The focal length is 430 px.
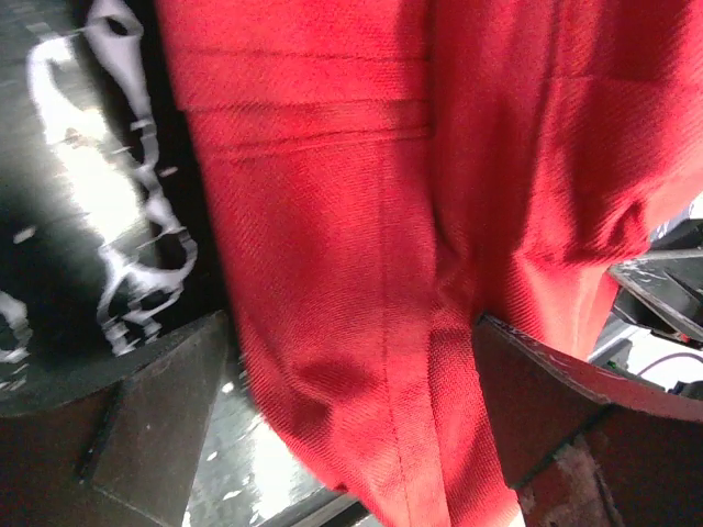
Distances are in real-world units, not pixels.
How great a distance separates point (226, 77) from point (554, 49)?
87 mm

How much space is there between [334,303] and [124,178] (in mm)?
70

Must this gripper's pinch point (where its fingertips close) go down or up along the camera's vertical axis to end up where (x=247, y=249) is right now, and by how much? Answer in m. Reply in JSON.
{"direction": "up", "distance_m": 0.024}

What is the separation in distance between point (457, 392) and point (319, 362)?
5.8 cm

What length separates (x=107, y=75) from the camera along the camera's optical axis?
0.107 meters

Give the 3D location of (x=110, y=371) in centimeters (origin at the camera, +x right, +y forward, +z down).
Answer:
(-5.2, 9.0, 2.2)

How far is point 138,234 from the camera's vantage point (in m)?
0.124

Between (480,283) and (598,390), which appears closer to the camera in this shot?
(598,390)

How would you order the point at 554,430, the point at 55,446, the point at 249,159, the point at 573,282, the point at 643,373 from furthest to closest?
the point at 643,373 > the point at 573,282 > the point at 249,159 > the point at 554,430 > the point at 55,446

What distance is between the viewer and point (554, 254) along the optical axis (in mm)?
132

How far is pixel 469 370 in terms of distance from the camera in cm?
16.0

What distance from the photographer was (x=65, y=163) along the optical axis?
0.107 m

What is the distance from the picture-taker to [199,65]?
0.105 metres

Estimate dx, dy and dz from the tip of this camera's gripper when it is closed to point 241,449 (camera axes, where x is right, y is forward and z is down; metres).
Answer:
(-0.045, 0.027, 0.056)

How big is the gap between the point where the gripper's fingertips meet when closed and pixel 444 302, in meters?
0.036

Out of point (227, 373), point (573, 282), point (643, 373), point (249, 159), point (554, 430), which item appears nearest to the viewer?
point (554, 430)

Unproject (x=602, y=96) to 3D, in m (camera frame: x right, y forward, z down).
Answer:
(0.066, 0.113, -0.046)

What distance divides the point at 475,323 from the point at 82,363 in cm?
12.5

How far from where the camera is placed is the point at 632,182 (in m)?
0.113

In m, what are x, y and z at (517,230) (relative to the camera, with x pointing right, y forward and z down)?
(0.050, 0.130, -0.011)

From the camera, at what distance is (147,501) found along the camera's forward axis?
3.64 inches

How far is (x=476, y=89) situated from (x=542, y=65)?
1.8cm

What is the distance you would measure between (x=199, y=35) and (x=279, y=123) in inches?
1.09

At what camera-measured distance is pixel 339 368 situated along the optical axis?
5.60 inches

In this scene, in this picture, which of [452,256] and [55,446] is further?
[452,256]

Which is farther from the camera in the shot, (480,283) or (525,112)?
(480,283)

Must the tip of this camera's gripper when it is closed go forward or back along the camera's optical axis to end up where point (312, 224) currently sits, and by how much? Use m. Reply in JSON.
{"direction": "back", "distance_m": 0.022}
